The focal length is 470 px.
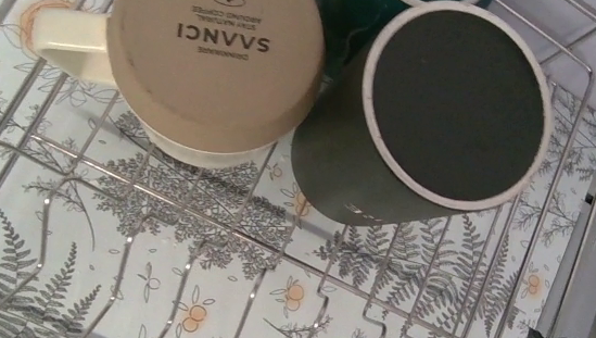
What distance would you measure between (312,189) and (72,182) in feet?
0.458

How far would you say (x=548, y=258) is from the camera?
335 mm

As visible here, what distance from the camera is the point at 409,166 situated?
168 millimetres

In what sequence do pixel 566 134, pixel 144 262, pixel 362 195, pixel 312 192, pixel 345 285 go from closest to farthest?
pixel 362 195
pixel 312 192
pixel 144 262
pixel 345 285
pixel 566 134

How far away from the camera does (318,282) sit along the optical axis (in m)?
0.295

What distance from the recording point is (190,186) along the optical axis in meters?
0.286

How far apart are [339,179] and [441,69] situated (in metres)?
0.064

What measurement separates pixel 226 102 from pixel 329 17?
0.081 m

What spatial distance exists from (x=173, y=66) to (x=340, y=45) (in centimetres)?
9.2

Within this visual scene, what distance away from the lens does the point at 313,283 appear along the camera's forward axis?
0.294 m

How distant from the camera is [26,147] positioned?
0.268 m

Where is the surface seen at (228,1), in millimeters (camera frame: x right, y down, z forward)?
(-28, -67, 195)

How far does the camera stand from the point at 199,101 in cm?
18.6

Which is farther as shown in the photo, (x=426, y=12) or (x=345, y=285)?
(x=345, y=285)

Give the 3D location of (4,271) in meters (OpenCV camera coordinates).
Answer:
(-0.162, 0.057, 0.256)

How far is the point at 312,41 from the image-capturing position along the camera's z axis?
20.0 cm

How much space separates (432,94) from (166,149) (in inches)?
5.13

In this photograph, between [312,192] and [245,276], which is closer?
[312,192]

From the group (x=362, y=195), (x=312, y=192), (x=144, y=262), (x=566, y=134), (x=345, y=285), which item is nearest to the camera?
(x=362, y=195)

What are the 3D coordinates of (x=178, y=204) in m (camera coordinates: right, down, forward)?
(-0.071, 0.022, 0.279)

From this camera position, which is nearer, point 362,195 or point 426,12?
point 426,12

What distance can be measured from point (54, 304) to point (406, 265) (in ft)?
0.710

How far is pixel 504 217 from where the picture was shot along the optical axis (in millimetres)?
332
